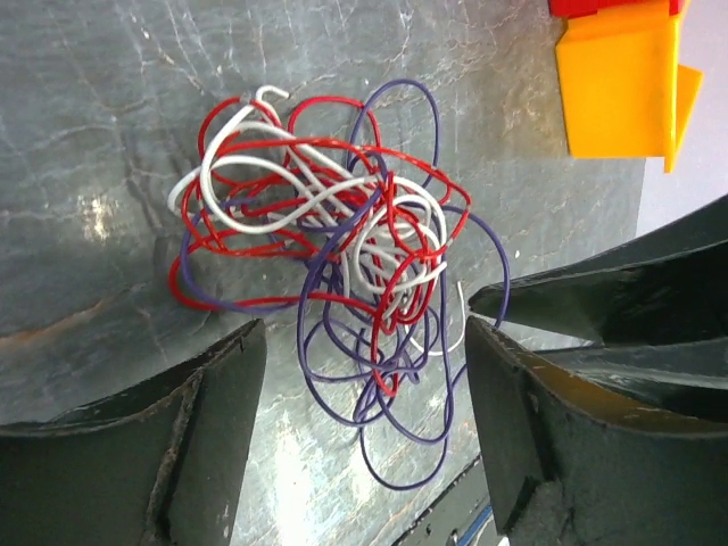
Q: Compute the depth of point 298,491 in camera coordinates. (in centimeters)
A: 19.2cm
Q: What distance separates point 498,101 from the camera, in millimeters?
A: 275mm
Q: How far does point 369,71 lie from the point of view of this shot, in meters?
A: 0.185m
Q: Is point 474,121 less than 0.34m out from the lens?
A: Yes
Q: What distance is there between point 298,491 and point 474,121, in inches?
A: 8.4in
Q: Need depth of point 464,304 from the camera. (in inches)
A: 11.1in
